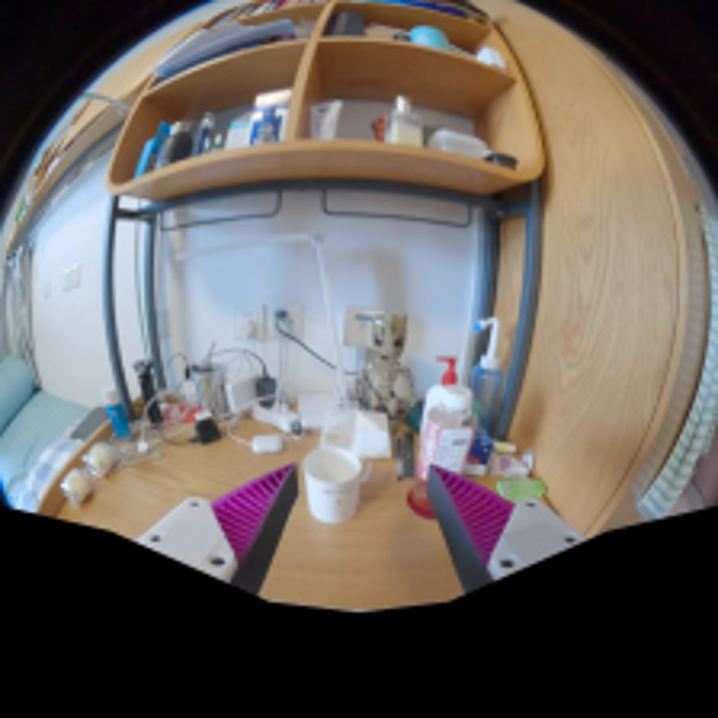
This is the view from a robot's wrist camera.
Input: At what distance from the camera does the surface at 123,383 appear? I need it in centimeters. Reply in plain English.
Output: The range from the camera to the surface at 123,383 is 45.6 cm.
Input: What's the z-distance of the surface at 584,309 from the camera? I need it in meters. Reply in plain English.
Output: In this image, the depth of the surface at 584,309 is roughly 0.309 m.
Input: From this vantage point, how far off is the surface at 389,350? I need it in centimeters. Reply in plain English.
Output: The estimated depth of the surface at 389,350 from the camera is 51.0 cm.
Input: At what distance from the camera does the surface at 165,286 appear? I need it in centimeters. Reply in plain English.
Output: The camera sees the surface at 165,286 at a depth of 58.9 cm.
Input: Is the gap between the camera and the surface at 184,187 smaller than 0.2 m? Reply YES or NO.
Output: NO
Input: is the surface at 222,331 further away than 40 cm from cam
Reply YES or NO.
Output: YES
